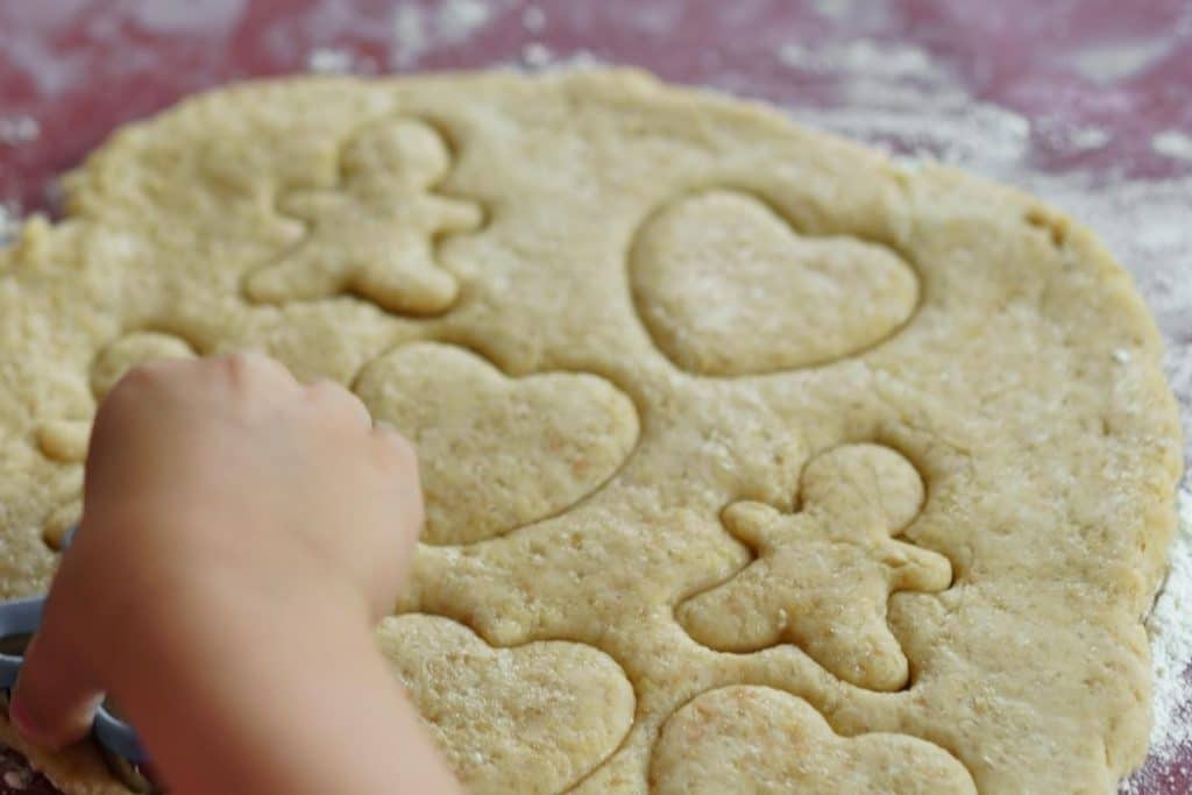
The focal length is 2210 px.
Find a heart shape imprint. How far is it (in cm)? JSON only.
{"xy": [498, 438], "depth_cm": 43.5}
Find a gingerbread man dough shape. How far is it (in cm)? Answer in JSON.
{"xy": [825, 568], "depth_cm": 40.9}
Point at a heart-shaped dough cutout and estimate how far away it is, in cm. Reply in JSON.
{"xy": [761, 288], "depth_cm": 46.1}
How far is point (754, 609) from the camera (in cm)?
40.5
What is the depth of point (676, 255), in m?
0.468
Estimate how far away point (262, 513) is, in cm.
34.9
